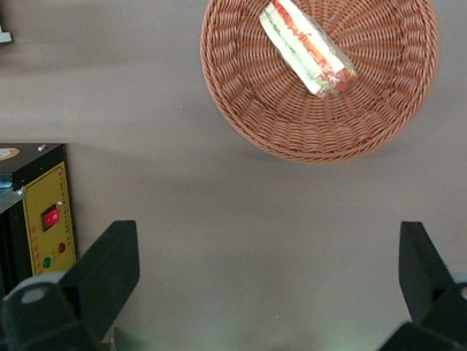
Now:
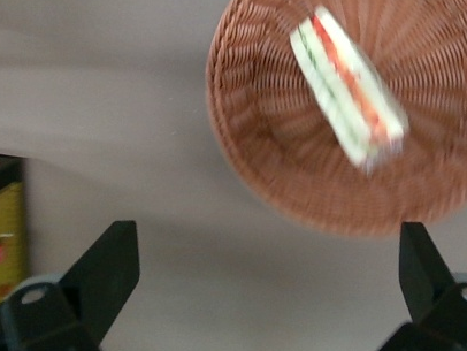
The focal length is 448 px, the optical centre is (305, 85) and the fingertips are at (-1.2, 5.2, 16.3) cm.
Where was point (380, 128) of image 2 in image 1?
[328, 66]
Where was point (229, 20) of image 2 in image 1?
[212, 9]
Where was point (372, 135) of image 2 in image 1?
[322, 72]
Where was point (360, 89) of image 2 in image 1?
[311, 42]
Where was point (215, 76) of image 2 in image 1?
[207, 53]
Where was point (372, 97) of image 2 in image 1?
[320, 47]
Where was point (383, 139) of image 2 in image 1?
[331, 74]
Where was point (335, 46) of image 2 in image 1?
[291, 17]
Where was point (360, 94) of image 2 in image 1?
[312, 46]
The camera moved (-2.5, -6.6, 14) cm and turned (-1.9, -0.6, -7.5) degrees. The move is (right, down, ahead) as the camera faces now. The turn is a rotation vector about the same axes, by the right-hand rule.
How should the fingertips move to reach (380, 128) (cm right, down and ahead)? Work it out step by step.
Same point in image 1: (328, 66)
Lens distortion: small
Without the rotation = (328, 66) rotated by (1.9, 0.6, 7.5) degrees = (336, 55)
Parallax in y = 55 - 128 = -73 px
Pixels from centre = 55 - 85 = -30 px
Depth = (focal length · move down - pixels from centre · move ahead) / parallax = (448 · (-6.6) - (-30) · 14) / (-73) = (-2956.8 - (-420)) / (-73) = -2536.8 / (-73) = 34.8 cm
Right of the camera = (x - centre x) · depth / focal length = (380 - 305) · 34.8 / 448 = 5.8 cm
Down from the camera = (y - centre y) · depth / focal length = (128 - 85) · 34.8 / 448 = 3.3 cm
Offset = (right, down, depth) - fingertips = (5.8, 3.3, 34.8) - (-1.2, 5.2, 16.3) = (7.0, -1.9, 18.5) cm
Would the fingertips close on that exact spot? no
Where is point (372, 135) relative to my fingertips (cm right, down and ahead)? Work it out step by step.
Same point in image 1: (322, 72)
Lens distortion: small
Without the rotation = (322, 72) rotated by (1.9, 0.6, 7.5) degrees = (329, 60)
Parallax in y = 60 - 135 = -75 px
Pixels from centre = 60 - 85 = -25 px
Depth = (focal length · move down - pixels from centre · move ahead) / parallax = (448 · (-6.6) - (-25) · 14) / (-75) = (-2956.8 - (-350)) / (-75) = -2606.8 / (-75) = 34.8 cm
Right of the camera = (x - centre x) · depth / focal length = (372 - 305) · 34.8 / 448 = 5.2 cm
Down from the camera = (y - centre y) · depth / focal length = (135 - 85) · 34.8 / 448 = 3.9 cm
Offset = (right, down, depth) - fingertips = (5.2, 3.9, 34.8) - (-1.2, 5.2, 16.3) = (6.4, -1.3, 18.5) cm
Would the fingertips close on that exact spot? no
